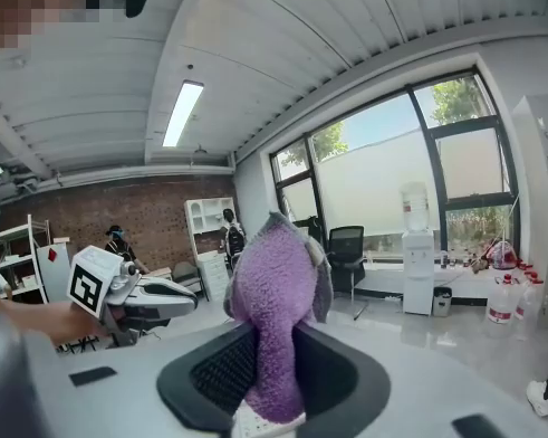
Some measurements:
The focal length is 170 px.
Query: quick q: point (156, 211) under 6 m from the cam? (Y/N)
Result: Y
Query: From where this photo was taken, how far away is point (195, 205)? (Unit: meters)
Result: Roughly 3.262 m.
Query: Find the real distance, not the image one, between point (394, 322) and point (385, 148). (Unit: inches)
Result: 83.9 in
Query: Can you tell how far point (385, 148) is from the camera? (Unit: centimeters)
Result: Somewhere near 196.1 cm.
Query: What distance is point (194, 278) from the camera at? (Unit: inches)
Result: Somewhere near 117.1 in.
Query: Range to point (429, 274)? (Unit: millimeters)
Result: Maybe 1206 mm.
